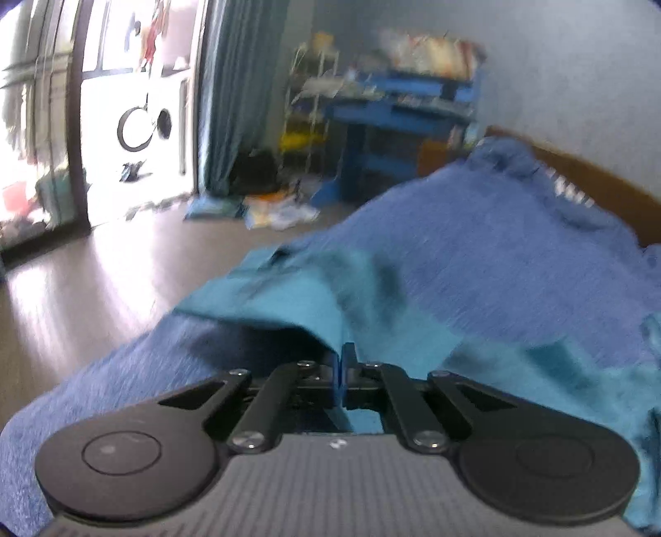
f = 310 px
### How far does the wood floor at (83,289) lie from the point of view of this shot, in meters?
1.152 m.

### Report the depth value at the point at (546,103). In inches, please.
The point at (546,103) sits about 54.0 in away.

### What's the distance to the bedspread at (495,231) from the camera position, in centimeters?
About 74.1 cm from the camera.

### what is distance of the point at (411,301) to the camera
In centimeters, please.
Close to 39.0 cm.

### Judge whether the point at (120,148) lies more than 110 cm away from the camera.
yes

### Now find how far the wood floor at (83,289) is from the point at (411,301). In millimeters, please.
approx 1560 mm

